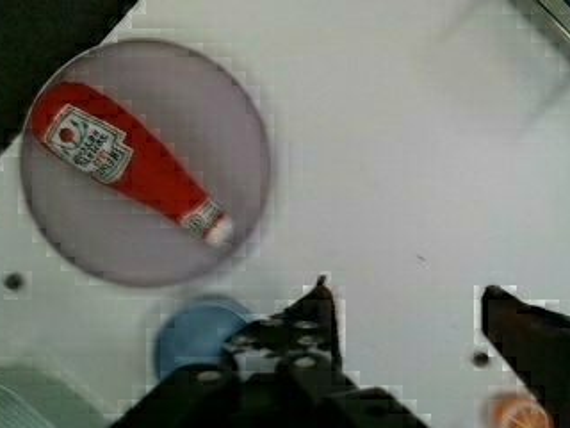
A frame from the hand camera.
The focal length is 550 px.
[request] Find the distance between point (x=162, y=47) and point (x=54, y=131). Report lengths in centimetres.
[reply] Around 11.7 centimetres.
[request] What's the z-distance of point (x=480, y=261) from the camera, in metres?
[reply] Around 0.480 metres.
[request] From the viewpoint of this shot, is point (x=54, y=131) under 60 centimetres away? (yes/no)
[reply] Yes.
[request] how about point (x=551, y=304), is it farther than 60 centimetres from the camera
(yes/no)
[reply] No.
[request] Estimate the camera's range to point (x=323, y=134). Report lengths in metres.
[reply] Around 0.486 metres.
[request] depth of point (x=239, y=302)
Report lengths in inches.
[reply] Around 19.2 inches.
